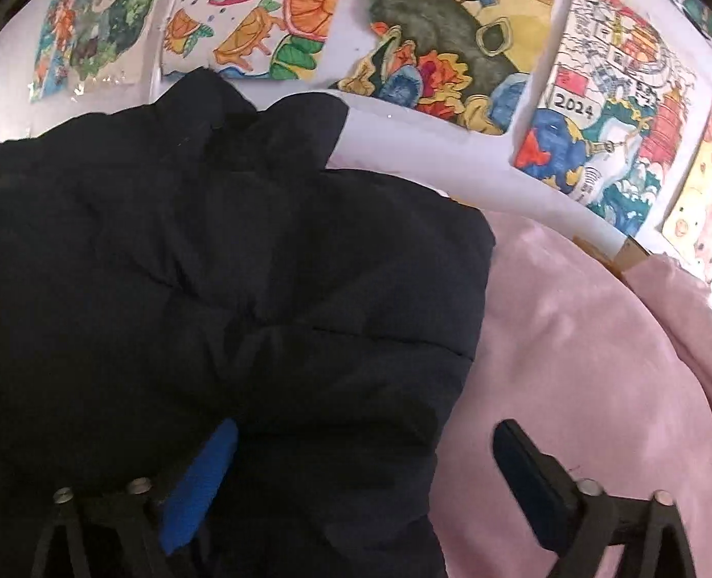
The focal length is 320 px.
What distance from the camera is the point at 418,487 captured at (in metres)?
0.093

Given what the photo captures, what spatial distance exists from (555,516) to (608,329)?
17.0 centimetres

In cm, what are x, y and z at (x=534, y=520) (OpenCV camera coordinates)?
(5.3, 6.6, 6.2)

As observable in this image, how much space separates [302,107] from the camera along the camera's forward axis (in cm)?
25.3

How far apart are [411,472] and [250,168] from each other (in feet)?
0.734

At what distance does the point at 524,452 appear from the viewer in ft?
0.259

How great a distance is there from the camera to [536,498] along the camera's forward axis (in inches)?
2.54

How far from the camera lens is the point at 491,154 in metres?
0.368

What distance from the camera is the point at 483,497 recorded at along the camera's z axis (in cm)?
10.6

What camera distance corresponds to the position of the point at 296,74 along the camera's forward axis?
0.344 m

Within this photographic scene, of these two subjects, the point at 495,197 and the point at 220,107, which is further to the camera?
the point at 495,197

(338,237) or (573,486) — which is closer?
(573,486)

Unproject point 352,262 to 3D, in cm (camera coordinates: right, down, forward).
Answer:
(-0.1, -1.2, 14.2)

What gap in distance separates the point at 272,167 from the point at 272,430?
192 millimetres

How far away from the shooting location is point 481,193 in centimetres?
39.9

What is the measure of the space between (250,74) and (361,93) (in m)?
0.157

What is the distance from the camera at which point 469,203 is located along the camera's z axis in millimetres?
410

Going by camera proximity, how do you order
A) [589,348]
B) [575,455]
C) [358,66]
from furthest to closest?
[358,66] → [589,348] → [575,455]

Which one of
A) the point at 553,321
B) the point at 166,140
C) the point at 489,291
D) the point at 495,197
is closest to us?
the point at 553,321

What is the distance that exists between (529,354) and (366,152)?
33.8 cm

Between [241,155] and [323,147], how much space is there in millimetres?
72

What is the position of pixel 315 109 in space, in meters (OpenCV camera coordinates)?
(-0.038, -0.169, 0.258)

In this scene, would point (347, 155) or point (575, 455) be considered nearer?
point (575, 455)
